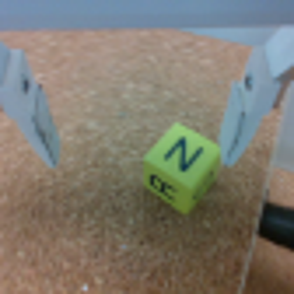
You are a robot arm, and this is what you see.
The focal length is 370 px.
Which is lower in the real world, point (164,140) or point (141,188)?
Point (141,188)
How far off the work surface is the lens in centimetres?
Approx. 21.1 cm
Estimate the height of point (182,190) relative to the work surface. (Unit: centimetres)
Approx. 2.7 cm
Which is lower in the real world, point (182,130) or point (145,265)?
Point (145,265)
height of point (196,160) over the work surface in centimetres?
Approx. 3.5 cm
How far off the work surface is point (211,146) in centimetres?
Approx. 3.5 cm
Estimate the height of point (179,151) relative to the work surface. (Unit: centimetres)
Approx. 3.5 cm
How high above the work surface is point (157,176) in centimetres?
Approx. 2.5 cm
